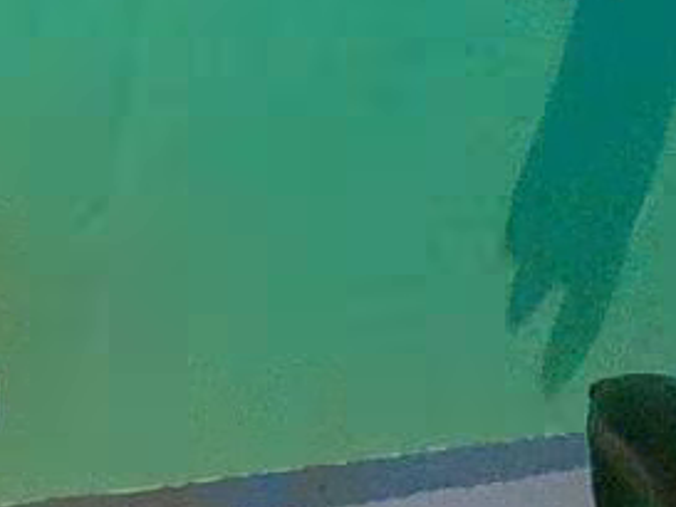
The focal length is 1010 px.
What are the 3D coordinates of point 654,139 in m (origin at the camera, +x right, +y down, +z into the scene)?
(0.067, -0.024, 0.228)

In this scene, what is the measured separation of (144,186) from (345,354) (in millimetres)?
74

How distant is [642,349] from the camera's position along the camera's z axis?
0.276 m

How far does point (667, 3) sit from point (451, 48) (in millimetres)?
45

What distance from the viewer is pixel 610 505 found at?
10.1 centimetres

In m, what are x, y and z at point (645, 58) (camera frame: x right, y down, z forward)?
(0.059, -0.038, 0.211)

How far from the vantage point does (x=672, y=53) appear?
213mm

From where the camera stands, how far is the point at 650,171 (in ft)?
0.768

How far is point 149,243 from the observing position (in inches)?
7.49

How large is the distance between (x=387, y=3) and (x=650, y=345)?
0.140 m

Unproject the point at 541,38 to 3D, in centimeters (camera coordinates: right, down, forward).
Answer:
(3.7, -3.9, 19.7)

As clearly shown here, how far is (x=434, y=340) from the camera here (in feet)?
0.802

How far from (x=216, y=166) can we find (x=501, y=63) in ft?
0.186

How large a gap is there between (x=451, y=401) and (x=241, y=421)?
0.192 ft

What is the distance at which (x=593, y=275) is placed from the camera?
250 mm

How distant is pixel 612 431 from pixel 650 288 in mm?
169

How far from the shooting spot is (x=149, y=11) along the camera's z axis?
0.524ft

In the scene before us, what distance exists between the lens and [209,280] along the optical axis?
20.2 cm
